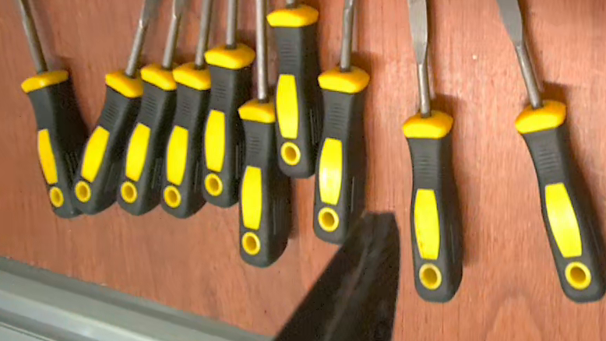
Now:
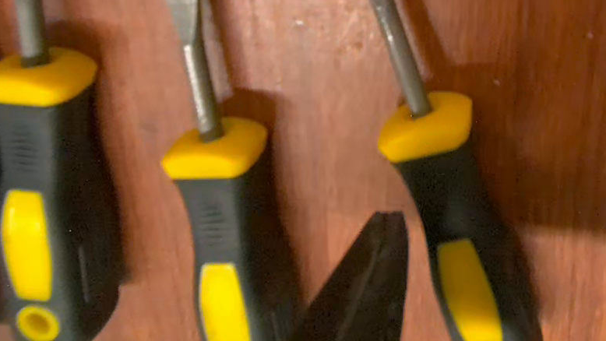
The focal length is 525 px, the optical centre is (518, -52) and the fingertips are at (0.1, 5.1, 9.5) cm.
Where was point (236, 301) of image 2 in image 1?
[433, 214]
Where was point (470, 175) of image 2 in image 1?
[564, 144]
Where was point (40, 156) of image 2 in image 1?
[343, 121]
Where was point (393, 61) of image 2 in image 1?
[523, 78]
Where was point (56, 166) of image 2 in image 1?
[348, 128]
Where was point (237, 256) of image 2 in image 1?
[436, 185]
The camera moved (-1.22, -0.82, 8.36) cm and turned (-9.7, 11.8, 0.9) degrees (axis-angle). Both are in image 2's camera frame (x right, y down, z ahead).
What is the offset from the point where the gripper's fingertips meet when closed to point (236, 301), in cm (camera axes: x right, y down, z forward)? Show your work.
Match in image 1: (433, 214)
Lens distortion: small
With the camera's turn undone = (433, 214) rotated by (9.7, -11.8, -0.9) degrees = (330, 123)
Disparity in y = 123 − 301 = -178 px
Pixels from centre = 123 − (-52) = 175 px
Depth = (focal length × move down − pixels from centre × move ahead) ÷ disparity = (525 × (-0.82) − 175 × 8.36) ÷ (-178) = (-430.5 − 1463) ÷ (-178) = -1893.5 ÷ (-178) = 10.6 cm
Right of the camera ≈ -5.7 cm
Down from the camera ≈ 6.7 cm
Offset = (right, down, depth) − fingertips = (-5.7, 6.7, 10.6) − (0.1, 5.1, 9.5) = (-5.8, 1.6, 1.1) cm
Between the fingers? no
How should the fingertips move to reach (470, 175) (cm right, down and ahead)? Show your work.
Match in image 1: (564, 144)
Lens distortion: small
With the camera's turn undone = (564, 144) rotated by (9.7, -11.8, -0.9) degrees = (458, 48)
Disparity in y = 48 − 175 = -127 px
Pixels from centre = 48 − (-52) = 100 px
Depth = (focal length × move down − pixels from centre × move ahead) ÷ disparity = (525 × (-0.82) − 100 × 8.36) ÷ (-127) = (-430.5 − 836) ÷ (-127) = -1266.5 ÷ (-127) = 10.0 cm
Right of the camera ≈ -0.9 cm
Down from the camera ≈ 4.0 cm
Offset = (right, down, depth) − fingertips = (-0.9, 4.0, 10.0) − (0.1, 5.1, 9.5) = (-1.0, -1.1, 0.5) cm
Between the fingers? maybe
